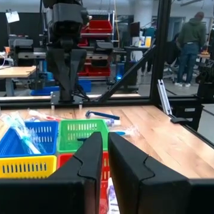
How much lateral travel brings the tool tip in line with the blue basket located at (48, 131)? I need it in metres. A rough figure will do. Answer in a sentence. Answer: The lateral move that lines the hand up with the blue basket located at (48, 131) is 0.11 m to the left.
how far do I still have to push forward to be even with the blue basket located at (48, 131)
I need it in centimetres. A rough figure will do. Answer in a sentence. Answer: The forward distance from the fingertips along the approach axis to the blue basket located at (48, 131) is 34 cm.
